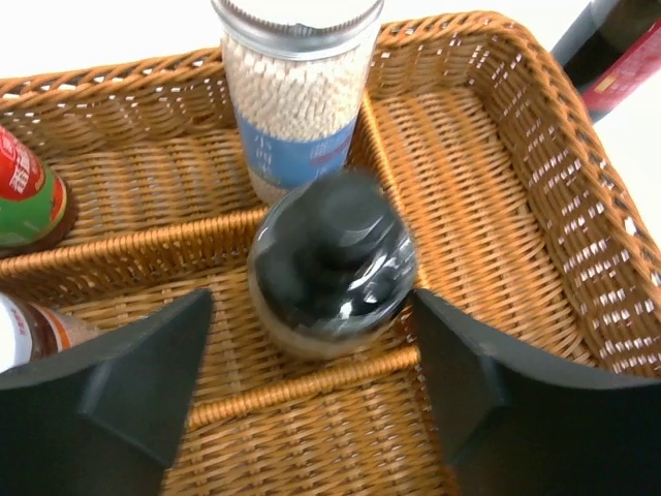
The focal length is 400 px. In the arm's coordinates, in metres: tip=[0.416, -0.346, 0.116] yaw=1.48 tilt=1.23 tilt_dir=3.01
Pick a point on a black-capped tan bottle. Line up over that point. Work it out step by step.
Black-capped tan bottle: pixel (331, 264)
Where the gripper would land: (310, 298)
Error right in the image ~ 0.003 m
Error up in the image ~ 0.001 m
Image right, in the arm's axes = (cos(yaw), sin(yaw)) = (cos(1.48), sin(1.48)) = (0.091, 0.996)
Image up, in the arm's axes = (-sin(yaw), cos(yaw)) = (-0.996, 0.091)
Move = error right * image right + error up * image up = 0.003 * (0.091, 0.996) + 0.001 * (-0.996, 0.091) = (-0.001, 0.003) m
Target = tip + move = (0.416, -0.346) + (-0.001, 0.003) = (0.415, -0.343) m
Distance to move = sqrt((-0.001)**2 + 0.003**2) = 0.003 m
Lined up before the move (within 0.02 m)? 0.003 < 0.02, so yes
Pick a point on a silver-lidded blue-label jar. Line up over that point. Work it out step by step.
Silver-lidded blue-label jar: pixel (300, 92)
Where the gripper would land: (310, 298)
Error right in the image ~ -0.007 m
Error up in the image ~ 0.067 m
Image right, in the arm's axes = (cos(yaw), sin(yaw)) = (cos(1.48), sin(1.48)) = (0.091, 0.996)
Image up, in the arm's axes = (-sin(yaw), cos(yaw)) = (-0.996, 0.091)
Move = error right * image right + error up * image up = -0.007 * (0.091, 0.996) + 0.067 * (-0.996, 0.091) = (-0.067, -0.001) m
Target = tip + move = (0.416, -0.346) + (-0.067, -0.001) = (0.349, -0.347) m
Distance to move = sqrt((-0.067)**2 + (-0.001)**2) = 0.067 m
Lined up before the move (within 0.02 m)? 0.067 >= 0.02, so no
